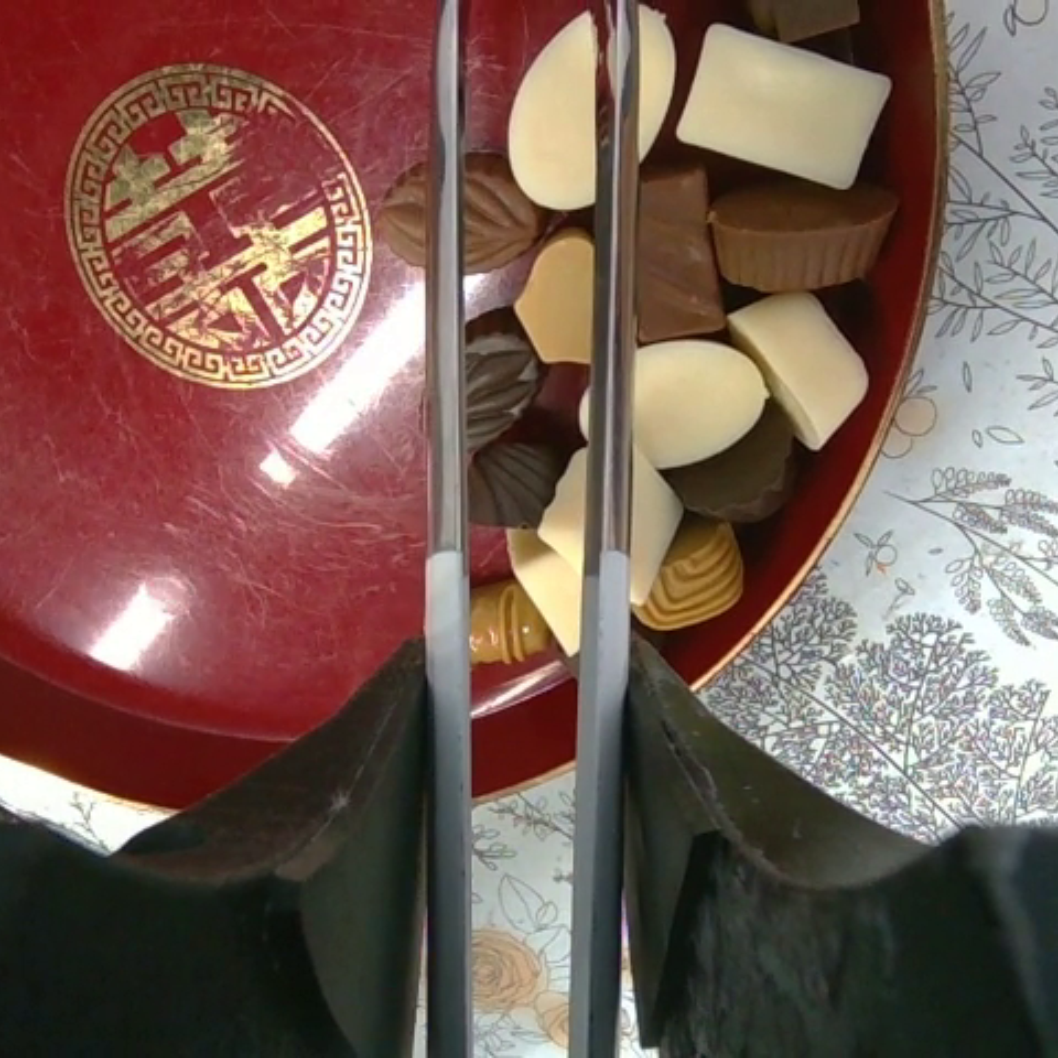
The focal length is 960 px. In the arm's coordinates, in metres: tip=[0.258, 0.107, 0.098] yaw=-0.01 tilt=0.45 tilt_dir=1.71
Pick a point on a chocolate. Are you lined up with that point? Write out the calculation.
Chocolate: at (801, 232)
Going straight down, the gripper lands at: (553, 499)
Gap right in the image ≈ 0.047 m
Gap up in the image ≈ 0.056 m
Image right, in the arm's axes = (cos(yaw), sin(yaw)) = (cos(-0.01), sin(-0.01)) = (1.000, -0.010)
Image up, in the arm's axes = (-sin(yaw), cos(yaw)) = (0.010, 1.000)
Move = gap right × image right + gap up × image up = 0.047 × (1.000, -0.010) + 0.056 × (0.010, 1.000) = (0.048, 0.056) m
Target = tip + move = (0.258, 0.107) + (0.048, 0.056) = (0.306, 0.163) m
Distance to move = √(0.048² + 0.056²) = 0.074 m
Lined up (within 0.02 m)? 0.074 ≥ 0.02, so no
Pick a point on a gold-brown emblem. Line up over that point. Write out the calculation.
Gold-brown emblem: at (217, 214)
Going straight down, the gripper lands at: (553, 499)
Gap right in the image ≈ -0.076 m
Gap up in the image ≈ 0.057 m
Image right, in the arm's axes = (cos(yaw), sin(yaw)) = (cos(-0.01), sin(-0.01)) = (1.000, -0.010)
Image up, in the arm's axes = (-sin(yaw), cos(yaw)) = (0.010, 1.000)
Move = gap right × image right + gap up × image up = -0.076 × (1.000, -0.010) + 0.057 × (0.010, 1.000) = (-0.075, 0.058) m
Target = tip + move = (0.258, 0.107) + (-0.075, 0.058) = (0.183, 0.165) m
Distance to move = √((-0.075)² + 0.058²) = 0.095 m
Lined up before the move (within 0.02 m)? 0.095 ≥ 0.02, so no
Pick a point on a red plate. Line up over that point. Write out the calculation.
Red plate: at (40, 292)
Going straight down, the gripper lands at: (553, 499)
Gap right in the image ≈ -0.121 m
Gap up in the image ≈ 0.041 m
Image right, in the arm's axes = (cos(yaw), sin(yaw)) = (cos(-0.01), sin(-0.01)) = (1.000, -0.010)
Image up, in the arm's axes = (-sin(yaw), cos(yaw)) = (0.010, 1.000)
Move = gap right × image right + gap up × image up = -0.121 × (1.000, -0.010) + 0.041 × (0.010, 1.000) = (-0.121, 0.042) m
Target = tip + move = (0.258, 0.107) + (-0.121, 0.042) = (0.137, 0.149) m
Distance to move = √((-0.121)² + 0.042²) = 0.128 m
Lined up before the move (within 0.02 m)? 0.128 ≥ 0.02, so no
